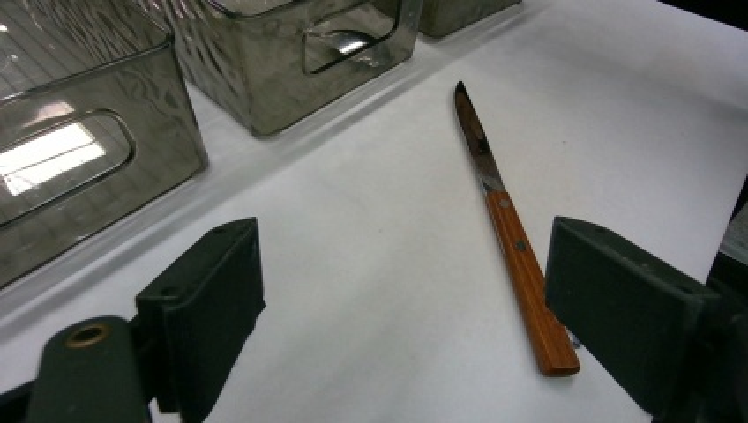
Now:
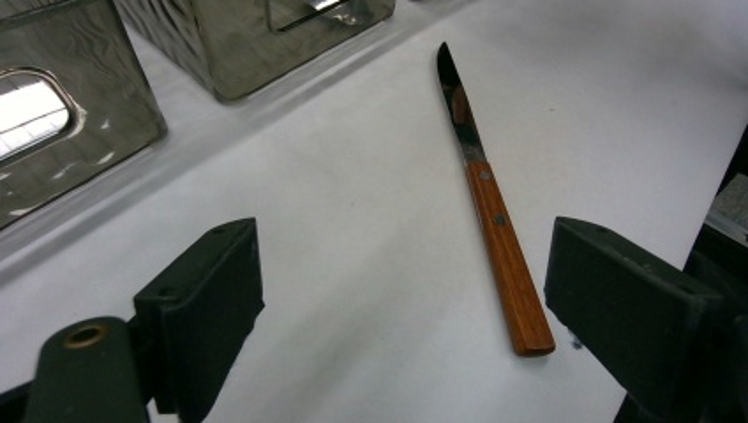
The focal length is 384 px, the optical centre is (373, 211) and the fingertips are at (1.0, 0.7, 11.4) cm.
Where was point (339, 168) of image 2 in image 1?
[366, 197]
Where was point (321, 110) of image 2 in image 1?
[349, 143]
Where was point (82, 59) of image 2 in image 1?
[145, 101]
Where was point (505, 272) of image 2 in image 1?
[528, 295]
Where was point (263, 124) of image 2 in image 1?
[295, 157]
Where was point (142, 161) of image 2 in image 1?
[185, 191]
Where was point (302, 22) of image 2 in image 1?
[332, 65]
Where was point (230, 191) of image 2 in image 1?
[265, 218]
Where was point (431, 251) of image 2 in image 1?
[455, 275]
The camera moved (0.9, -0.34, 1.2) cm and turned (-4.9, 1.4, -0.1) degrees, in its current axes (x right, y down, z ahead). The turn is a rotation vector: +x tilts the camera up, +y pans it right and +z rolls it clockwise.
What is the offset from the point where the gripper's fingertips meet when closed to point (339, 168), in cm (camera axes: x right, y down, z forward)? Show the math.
Match in image 1: (366, 197)
Lens distortion: small
With the camera's turn undone = (366, 197) rotated by (4.9, -1.4, 0.1) degrees = (357, 164)
Shift in x = 357 - 339 = 18 px
Pixels from centre = 357 - 373 = -16 px
Depth = (focal length · move right - pixels from centre · move ahead) / shift = (384 · 0.9 - (-16) · 1.2) / 18 = (345.6 - (-19.2)) / 18 = 364.8 / 18 = 20.3 cm
Right of the camera = (x - centre x) · depth / focal length = (339 - 373) · 20.3 / 384 = -1.8 cm
Down from the camera = (y - centre y) · depth / focal length = (168 - 211) · 20.3 / 384 = -2.3 cm
Offset = (right, down, depth) - fingertips = (-1.8, -2.3, 20.3) - (1.0, 0.7, 11.4) = (-2.8, -3.0, 8.9) cm
Between the fingers? no
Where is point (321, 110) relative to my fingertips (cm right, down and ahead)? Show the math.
Match in image 1: (349, 143)
Lens distortion: small
With the camera's turn undone = (349, 143) rotated by (4.9, -1.4, 0.1) degrees = (339, 108)
Shift in x = 339 - 321 = 18 px
Pixels from centre = 339 - 373 = -34 px
Depth = (focal length · move right - pixels from centre · move ahead) / shift = (384 · 0.9 - (-34) · 1.2) / 18 = (345.6 - (-40.8)) / 18 = 386.4 / 18 = 21.5 cm
Right of the camera = (x - centre x) · depth / focal length = (321 - 373) · 21.5 / 384 = -2.9 cm
Down from the camera = (y - centre y) · depth / focal length = (110 - 211) · 21.5 / 384 = -5.7 cm
Offset = (right, down, depth) - fingertips = (-2.9, -5.7, 21.5) - (1.0, 0.7, 11.4) = (-3.9, -6.4, 10.1) cm
Between the fingers? no
